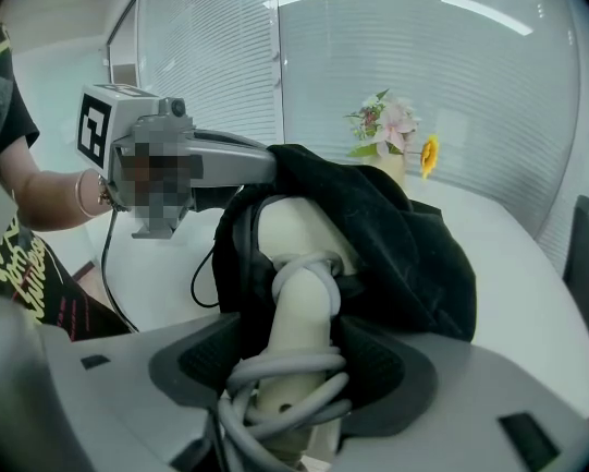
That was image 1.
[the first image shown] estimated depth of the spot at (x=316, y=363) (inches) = 2.4
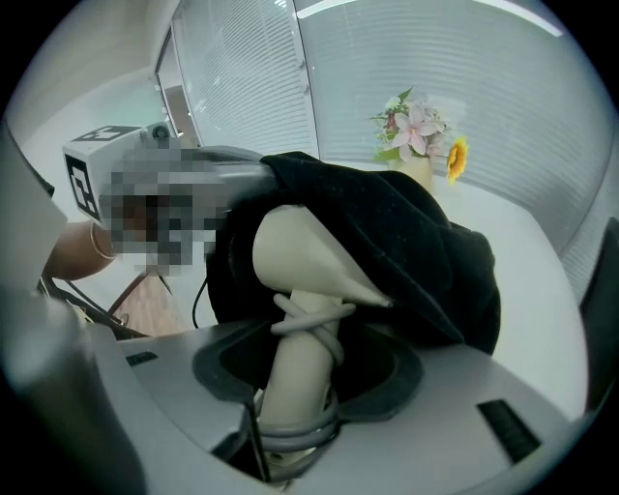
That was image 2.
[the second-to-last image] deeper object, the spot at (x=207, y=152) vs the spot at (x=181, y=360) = spot at (x=207, y=152)
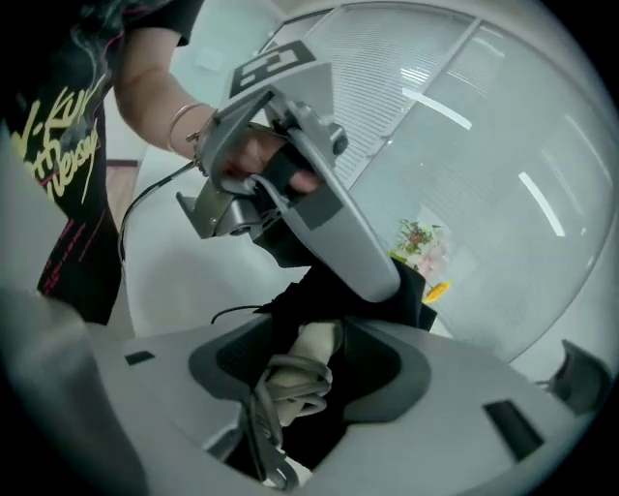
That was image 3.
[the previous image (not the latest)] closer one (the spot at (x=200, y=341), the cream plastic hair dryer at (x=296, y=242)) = spot at (x=200, y=341)
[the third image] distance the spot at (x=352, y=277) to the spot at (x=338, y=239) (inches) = 1.1
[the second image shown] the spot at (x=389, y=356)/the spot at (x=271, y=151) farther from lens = spot at (x=271, y=151)
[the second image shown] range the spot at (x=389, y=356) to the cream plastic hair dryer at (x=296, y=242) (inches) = 2.8
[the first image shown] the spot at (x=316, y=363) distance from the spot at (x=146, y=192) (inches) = 6.4
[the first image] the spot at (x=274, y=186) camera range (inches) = 5.2
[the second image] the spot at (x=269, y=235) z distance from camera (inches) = 3.3
